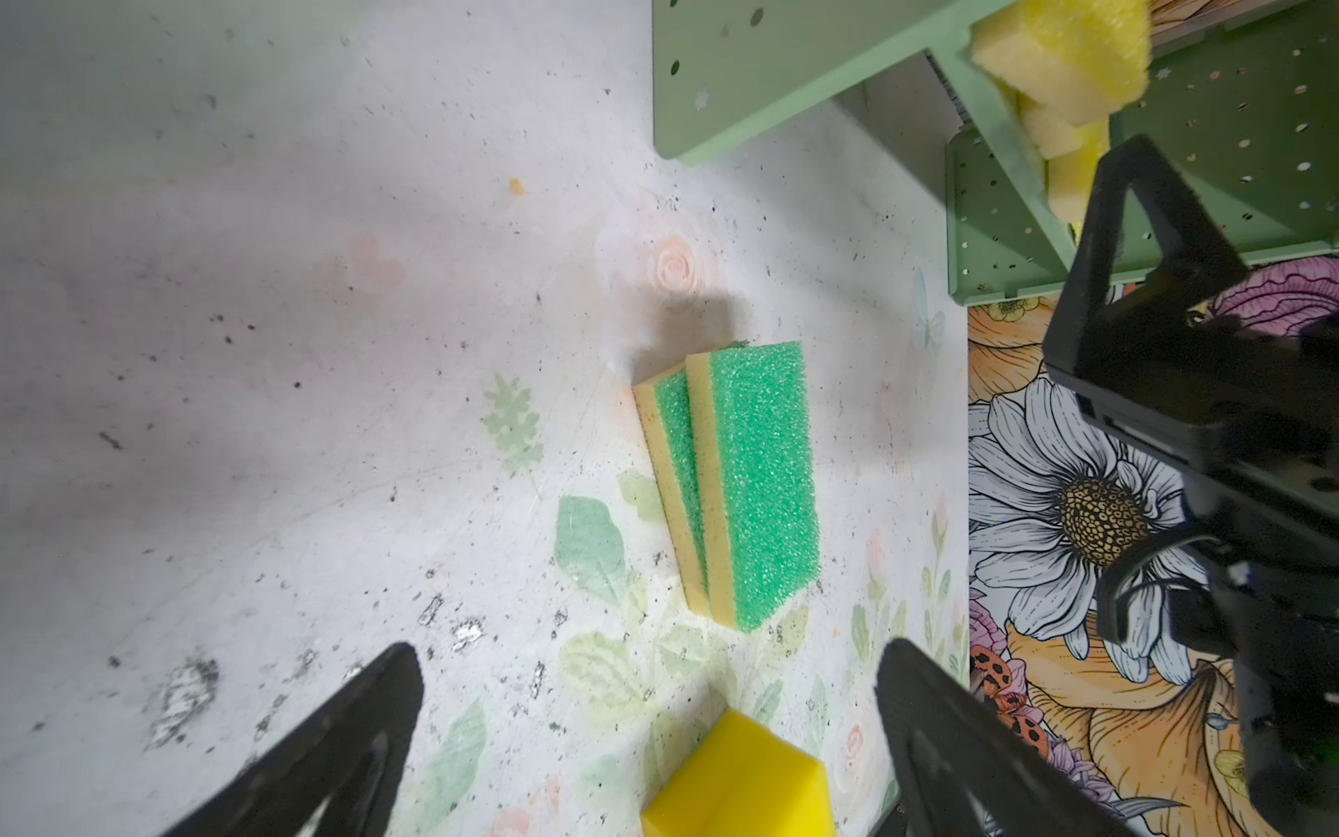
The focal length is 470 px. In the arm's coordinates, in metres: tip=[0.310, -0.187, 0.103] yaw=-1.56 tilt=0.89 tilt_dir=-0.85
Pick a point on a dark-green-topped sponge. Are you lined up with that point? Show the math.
Dark-green-topped sponge: at (746, 385)
Where the gripper would land, going straight down: (464, 576)
Gap right in the image ≈ 0.105 m
Gap up in the image ≈ 0.066 m
Image right, in the arm's axes = (cos(yaw), sin(yaw)) = (cos(-1.56), sin(-1.56)) = (0.011, -1.000)
Image up, in the arm's axes = (-sin(yaw), cos(yaw)) = (1.000, 0.011)
Move = gap right · image right + gap up · image up = 0.105 · (0.011, -1.000) + 0.066 · (1.000, 0.011) = (0.067, -0.104) m
New position = tip + move = (0.310, -0.187) + (0.067, -0.104) = (0.377, -0.291) m
Distance to move = √(0.067² + (-0.104)²) = 0.124 m
Lined up (within 0.02 m)? 0.124 ≥ 0.02, so no
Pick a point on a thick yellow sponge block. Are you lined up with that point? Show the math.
Thick yellow sponge block: at (746, 786)
Where the gripper would land, going straight down: (464, 576)
Gap right in the image ≈ 0.122 m
Gap up in the image ≈ -0.106 m
Image right, in the arm's axes = (cos(yaw), sin(yaw)) = (cos(-1.56), sin(-1.56)) = (0.011, -1.000)
Image up, in the arm's axes = (-sin(yaw), cos(yaw)) = (1.000, 0.011)
Move = gap right · image right + gap up · image up = 0.122 · (0.011, -1.000) + (-0.106) · (1.000, 0.011) = (-0.105, -0.123) m
New position = tip + move = (0.310, -0.187) + (-0.105, -0.123) = (0.205, -0.310) m
Distance to move = √((-0.105)² + (-0.123)²) = 0.162 m
Lined up (within 0.02 m)? 0.162 ≥ 0.02, so no
